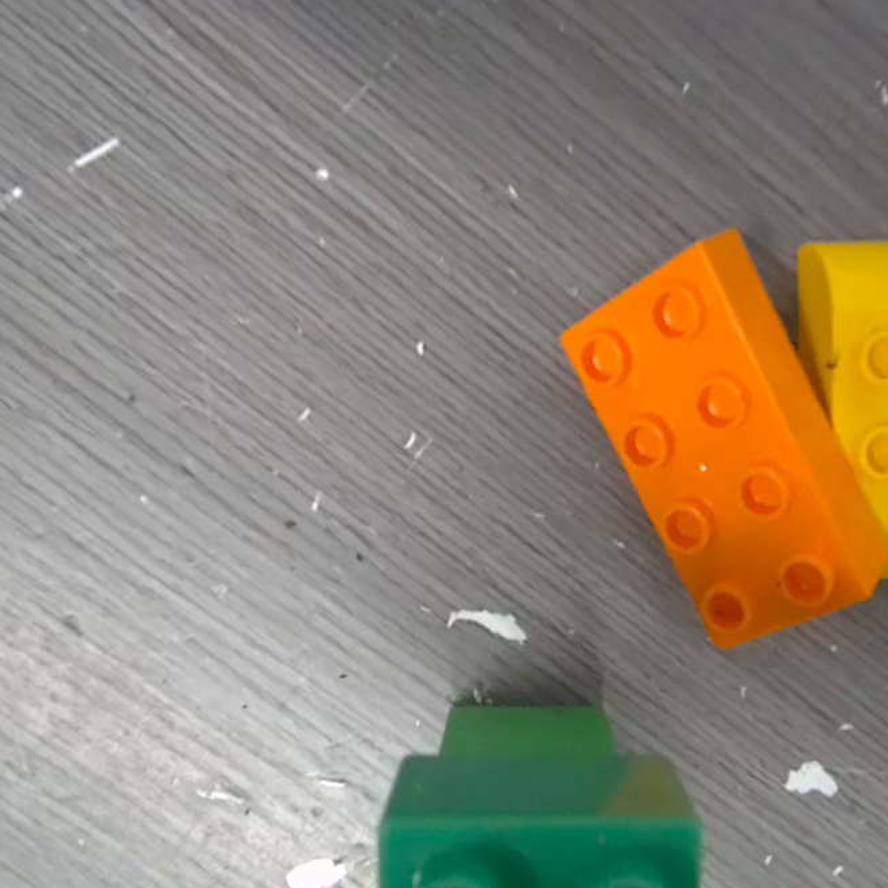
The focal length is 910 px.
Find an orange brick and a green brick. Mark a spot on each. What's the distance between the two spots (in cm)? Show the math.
Orange brick: pixel (690, 369), depth ≈ 15.6 cm
Green brick: pixel (536, 836), depth ≈ 8.4 cm
Offset across the image ≈ 6.0 cm
Depth offset = 15.6 - 8.4 = 7.2 cm
Total distance = √(offset across the image² + depth offset²) = √(6.0² + 7.2²) = 9.4 cm
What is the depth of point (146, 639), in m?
0.180
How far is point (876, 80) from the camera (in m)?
0.181
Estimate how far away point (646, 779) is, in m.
0.095
